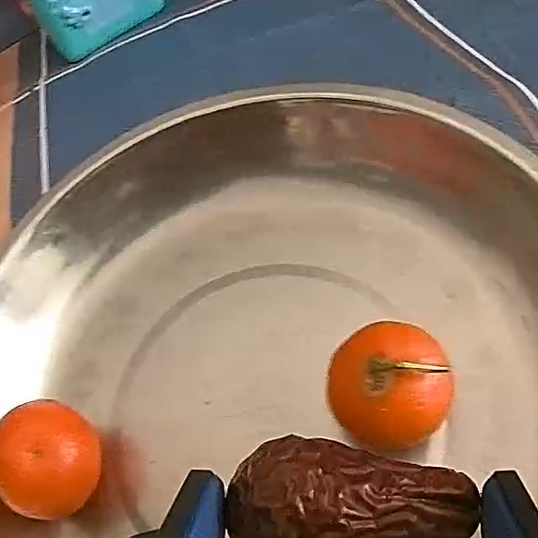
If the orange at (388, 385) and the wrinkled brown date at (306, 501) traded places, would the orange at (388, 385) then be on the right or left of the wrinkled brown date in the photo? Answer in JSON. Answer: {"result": "left"}
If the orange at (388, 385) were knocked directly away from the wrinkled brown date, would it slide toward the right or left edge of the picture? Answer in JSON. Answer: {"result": "right"}
